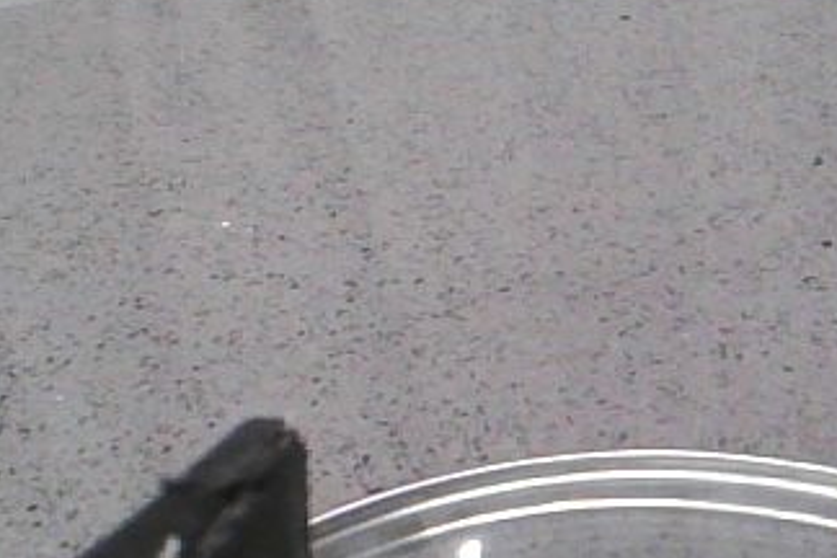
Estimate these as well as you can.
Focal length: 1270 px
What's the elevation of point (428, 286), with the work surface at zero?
0.0 inches.
